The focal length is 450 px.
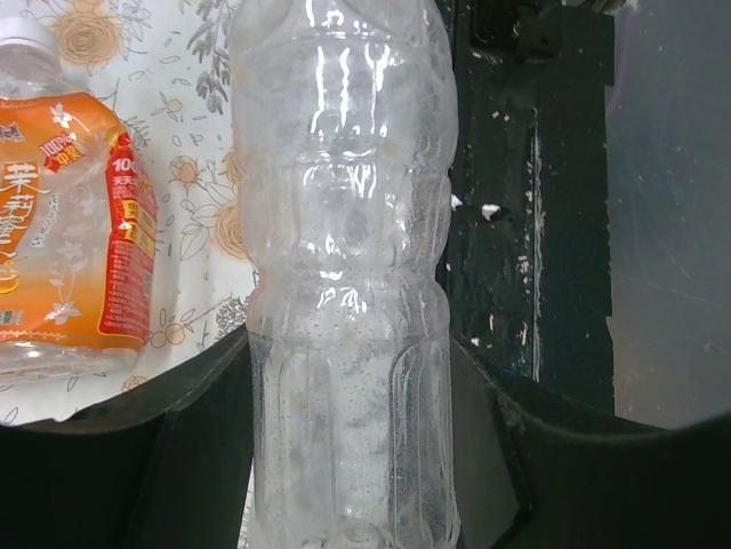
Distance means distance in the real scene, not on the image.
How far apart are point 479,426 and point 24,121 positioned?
26.3 cm

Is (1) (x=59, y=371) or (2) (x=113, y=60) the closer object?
(1) (x=59, y=371)

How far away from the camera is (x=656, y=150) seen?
1.101ft

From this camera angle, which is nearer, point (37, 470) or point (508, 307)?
point (37, 470)

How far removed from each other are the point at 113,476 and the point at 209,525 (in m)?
0.04

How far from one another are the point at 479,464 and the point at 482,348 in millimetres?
211

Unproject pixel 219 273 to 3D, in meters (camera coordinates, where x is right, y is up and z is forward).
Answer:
(-0.085, 0.003, 0.279)

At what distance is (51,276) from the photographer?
20.1 cm

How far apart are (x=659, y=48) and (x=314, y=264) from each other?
401 millimetres

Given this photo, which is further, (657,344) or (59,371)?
(657,344)

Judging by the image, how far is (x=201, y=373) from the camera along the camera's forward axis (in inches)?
3.82

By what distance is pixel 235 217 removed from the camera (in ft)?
0.94

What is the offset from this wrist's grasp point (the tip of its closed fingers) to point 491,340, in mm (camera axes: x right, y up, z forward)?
(91, -23, 146)

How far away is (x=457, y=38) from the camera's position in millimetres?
336

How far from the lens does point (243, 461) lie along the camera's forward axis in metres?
0.11

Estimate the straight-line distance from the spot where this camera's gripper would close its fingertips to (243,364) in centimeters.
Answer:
4.7

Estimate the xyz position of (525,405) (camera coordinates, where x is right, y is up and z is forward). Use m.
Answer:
(0.031, -0.023, 0.081)

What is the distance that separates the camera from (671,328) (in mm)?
308

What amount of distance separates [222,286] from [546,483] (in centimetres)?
24.4

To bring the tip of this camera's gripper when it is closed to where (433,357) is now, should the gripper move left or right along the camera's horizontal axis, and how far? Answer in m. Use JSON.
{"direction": "right", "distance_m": 0.020}

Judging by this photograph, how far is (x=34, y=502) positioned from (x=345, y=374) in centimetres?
6.2

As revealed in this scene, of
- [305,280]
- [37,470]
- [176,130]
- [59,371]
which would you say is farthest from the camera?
[176,130]

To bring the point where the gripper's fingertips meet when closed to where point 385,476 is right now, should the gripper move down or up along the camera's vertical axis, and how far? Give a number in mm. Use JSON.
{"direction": "down", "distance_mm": 27}

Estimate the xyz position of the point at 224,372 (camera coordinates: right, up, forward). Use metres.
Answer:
(-0.029, -0.020, 0.098)

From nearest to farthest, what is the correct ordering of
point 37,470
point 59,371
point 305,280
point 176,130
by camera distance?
point 37,470, point 305,280, point 59,371, point 176,130

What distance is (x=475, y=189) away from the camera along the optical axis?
0.32m

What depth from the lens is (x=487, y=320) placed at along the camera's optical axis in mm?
297
